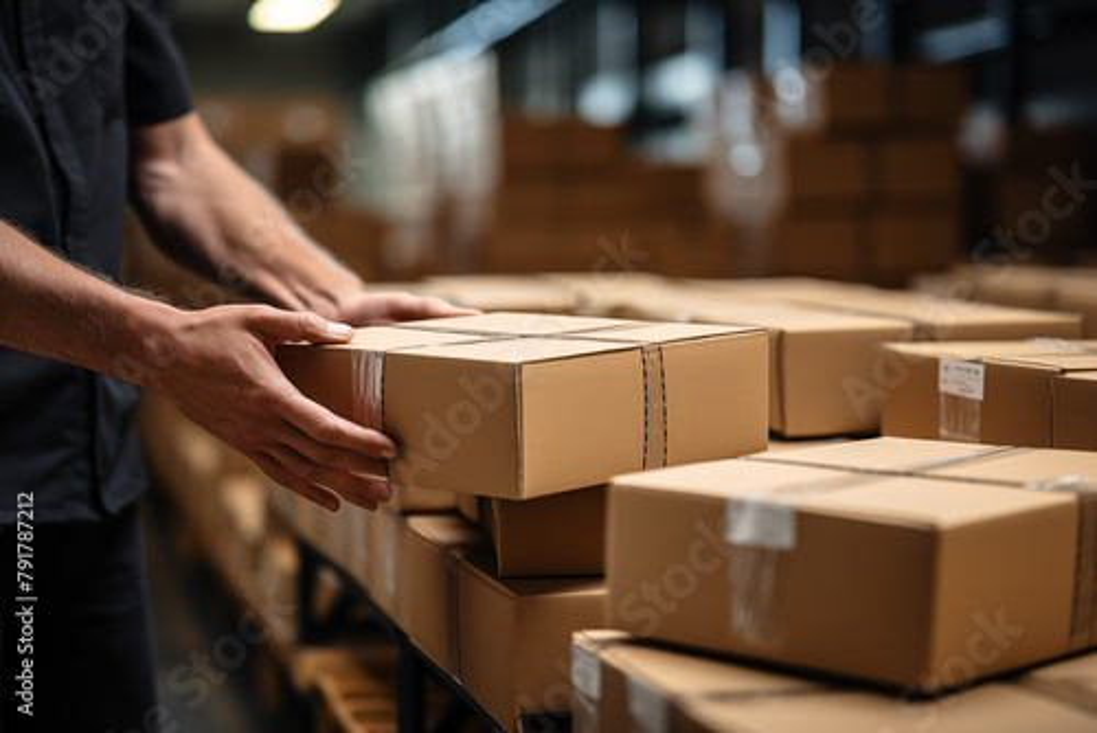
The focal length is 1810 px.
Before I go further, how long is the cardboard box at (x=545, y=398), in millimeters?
Roughly 330 mm
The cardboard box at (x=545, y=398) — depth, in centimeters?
Roughly 119.8 cm
